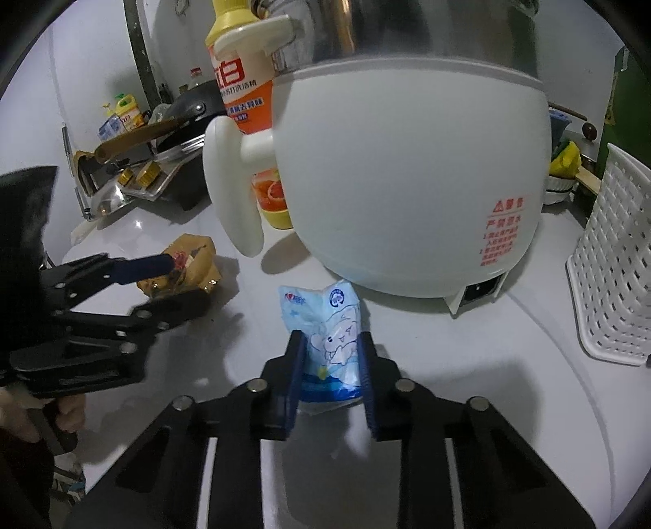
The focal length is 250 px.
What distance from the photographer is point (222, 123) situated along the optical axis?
0.371 ft

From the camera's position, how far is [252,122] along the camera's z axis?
0.157 metres

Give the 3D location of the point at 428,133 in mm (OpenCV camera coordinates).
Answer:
(33, -47, 70)

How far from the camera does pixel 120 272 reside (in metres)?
0.141

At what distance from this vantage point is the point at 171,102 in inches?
28.47

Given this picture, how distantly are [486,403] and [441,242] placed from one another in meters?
0.066

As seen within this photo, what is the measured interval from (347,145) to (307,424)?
0.132 metres

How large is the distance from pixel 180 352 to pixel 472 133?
0.707ft

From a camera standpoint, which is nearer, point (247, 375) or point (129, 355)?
point (129, 355)

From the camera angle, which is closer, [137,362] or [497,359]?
[137,362]

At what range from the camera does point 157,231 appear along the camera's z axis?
1.018ft

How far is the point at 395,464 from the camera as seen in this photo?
0.091 meters

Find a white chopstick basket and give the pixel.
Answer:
(613,265)

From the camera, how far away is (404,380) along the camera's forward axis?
0.081m

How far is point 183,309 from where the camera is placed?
5.05 inches

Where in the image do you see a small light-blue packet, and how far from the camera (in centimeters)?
(332, 337), 12.8 centimeters

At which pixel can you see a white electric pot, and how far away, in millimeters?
[407, 183], 84 millimeters

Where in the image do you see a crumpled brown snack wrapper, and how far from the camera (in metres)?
(191, 261), 0.182 metres

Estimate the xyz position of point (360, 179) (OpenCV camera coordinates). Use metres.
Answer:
(0.012, -0.036, 0.091)

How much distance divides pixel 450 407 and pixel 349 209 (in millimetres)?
88
